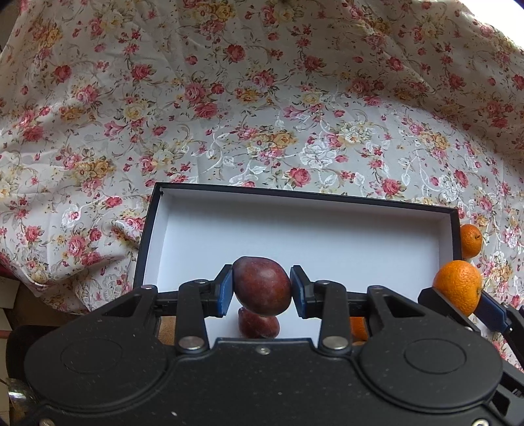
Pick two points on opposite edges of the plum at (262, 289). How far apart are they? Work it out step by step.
True span: about 3.2 cm
Opposite edges: (262, 257), (262, 315)
Apparent span = 315 - 257 = 58 px
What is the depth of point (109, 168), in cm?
27.8
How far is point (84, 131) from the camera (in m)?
0.244
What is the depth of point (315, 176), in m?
0.278
